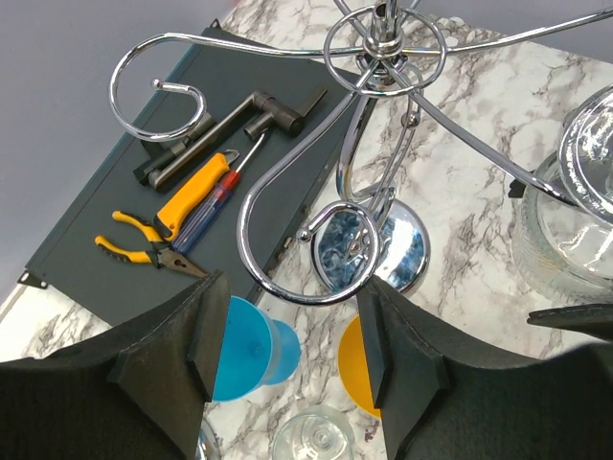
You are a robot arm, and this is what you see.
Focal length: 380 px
To set a sponge in the same half of the image as the part of the dark tool tray at column 118, row 291, should the robot put it in the left or right half?
left
Which way, left or right, should you tell someone standing in front of the camera and facing it to turn so the dark tool tray at column 118, row 291 is straight ahead?
right
